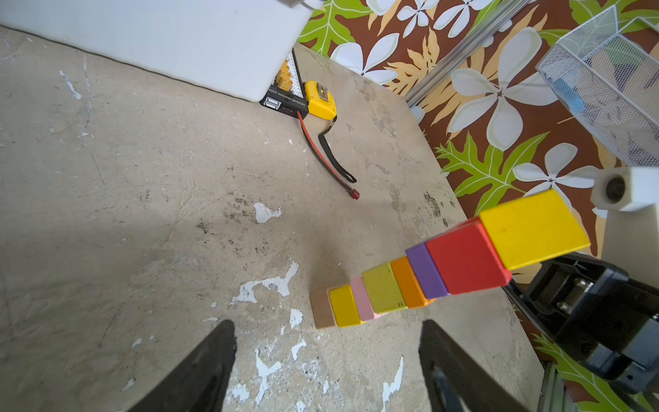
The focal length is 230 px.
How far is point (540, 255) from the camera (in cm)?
10.9
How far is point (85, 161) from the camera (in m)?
0.164
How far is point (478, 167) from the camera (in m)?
0.630
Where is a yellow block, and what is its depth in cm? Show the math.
Position in the image: (532, 226)
Endpoints: (492, 242), (573, 216)
Span in pixels = √((573 - 492)² + (242 - 216)²) = 85 px
Real span ≈ 4.1 cm
Depth = focal length × real span / span in pixels = 230 × 4.1 / 85 = 11.1 cm
